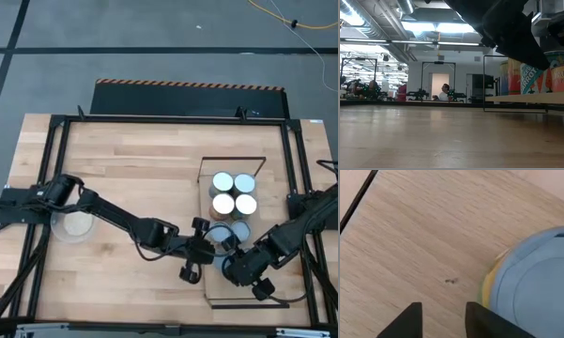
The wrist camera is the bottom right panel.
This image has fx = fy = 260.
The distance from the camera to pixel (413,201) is 14 cm.
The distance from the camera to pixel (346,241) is 13 cm.
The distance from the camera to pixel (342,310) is 13 cm.
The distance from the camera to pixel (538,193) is 15 cm.
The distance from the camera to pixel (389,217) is 14 cm.
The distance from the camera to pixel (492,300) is 11 cm.
